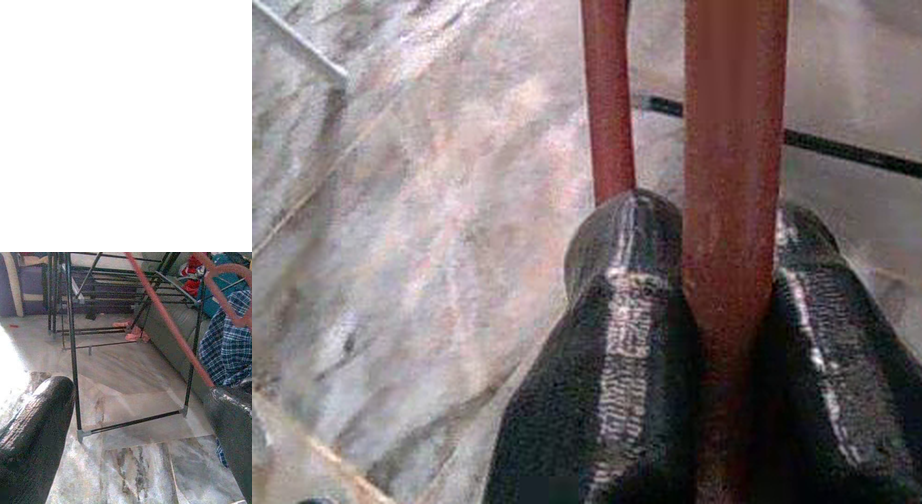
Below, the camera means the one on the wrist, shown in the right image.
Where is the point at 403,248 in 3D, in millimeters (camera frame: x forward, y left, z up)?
(830, 198, 5)

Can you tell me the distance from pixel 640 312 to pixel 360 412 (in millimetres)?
771

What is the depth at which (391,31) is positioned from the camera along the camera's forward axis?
2.958ft

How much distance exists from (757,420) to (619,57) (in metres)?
0.08

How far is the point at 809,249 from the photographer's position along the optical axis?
0.239 ft

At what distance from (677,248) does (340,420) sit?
771 mm

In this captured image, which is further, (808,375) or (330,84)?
(330,84)

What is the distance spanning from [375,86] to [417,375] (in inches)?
13.38

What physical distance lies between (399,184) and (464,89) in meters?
0.14

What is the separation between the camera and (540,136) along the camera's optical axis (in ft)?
2.82

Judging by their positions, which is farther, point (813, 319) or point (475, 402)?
point (475, 402)

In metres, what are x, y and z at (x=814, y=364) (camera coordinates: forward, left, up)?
(0.063, -0.019, -0.009)

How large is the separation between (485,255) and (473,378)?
0.13m

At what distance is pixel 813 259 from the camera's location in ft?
0.23

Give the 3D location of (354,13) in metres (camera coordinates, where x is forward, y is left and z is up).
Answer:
(0.908, 0.280, 0.288)

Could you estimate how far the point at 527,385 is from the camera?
65 millimetres

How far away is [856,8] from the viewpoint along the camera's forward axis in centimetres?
88.5

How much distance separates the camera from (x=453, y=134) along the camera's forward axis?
864mm

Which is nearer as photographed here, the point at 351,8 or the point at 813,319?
the point at 813,319

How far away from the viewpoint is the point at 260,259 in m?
0.83

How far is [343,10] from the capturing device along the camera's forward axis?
0.91 meters
